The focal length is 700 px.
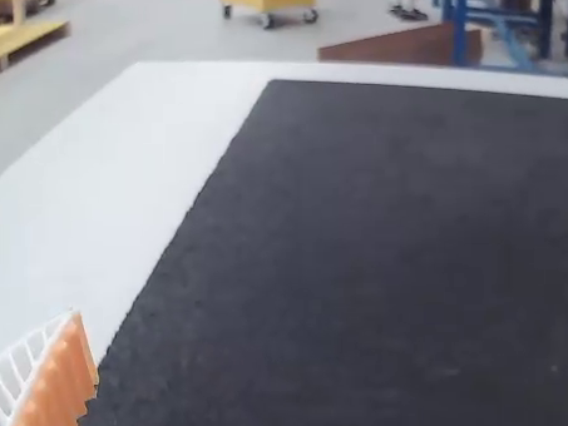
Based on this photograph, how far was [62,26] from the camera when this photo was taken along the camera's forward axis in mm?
5167

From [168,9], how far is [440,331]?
552.1 cm

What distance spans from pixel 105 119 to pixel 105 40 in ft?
13.49

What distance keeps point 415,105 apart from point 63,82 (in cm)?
334.8

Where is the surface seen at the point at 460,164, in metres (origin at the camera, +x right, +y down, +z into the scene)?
(0.180, -0.050, 0.693)

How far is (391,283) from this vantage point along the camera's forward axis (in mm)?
499

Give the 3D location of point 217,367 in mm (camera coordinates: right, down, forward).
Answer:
(-42, 95, 418)

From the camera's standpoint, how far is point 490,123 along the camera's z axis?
31.77 inches

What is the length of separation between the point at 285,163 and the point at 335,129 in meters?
0.11

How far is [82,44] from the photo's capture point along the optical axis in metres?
4.62

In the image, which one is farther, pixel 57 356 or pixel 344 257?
pixel 344 257

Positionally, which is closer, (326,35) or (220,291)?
(220,291)

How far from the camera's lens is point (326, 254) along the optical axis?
0.54m

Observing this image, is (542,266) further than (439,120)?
No

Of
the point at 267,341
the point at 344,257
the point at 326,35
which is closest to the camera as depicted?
the point at 267,341

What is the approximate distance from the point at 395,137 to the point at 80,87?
3.23 m

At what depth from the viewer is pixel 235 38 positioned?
14.634ft

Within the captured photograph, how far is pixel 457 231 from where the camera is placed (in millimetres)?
569

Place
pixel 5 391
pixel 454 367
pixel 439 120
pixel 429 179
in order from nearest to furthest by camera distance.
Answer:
1. pixel 5 391
2. pixel 454 367
3. pixel 429 179
4. pixel 439 120

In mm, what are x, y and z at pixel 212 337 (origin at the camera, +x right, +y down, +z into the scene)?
(-48, 81, 446)

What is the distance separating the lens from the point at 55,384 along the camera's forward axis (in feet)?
0.38

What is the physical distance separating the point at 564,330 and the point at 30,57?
15.273 ft

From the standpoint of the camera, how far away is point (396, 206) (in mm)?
612
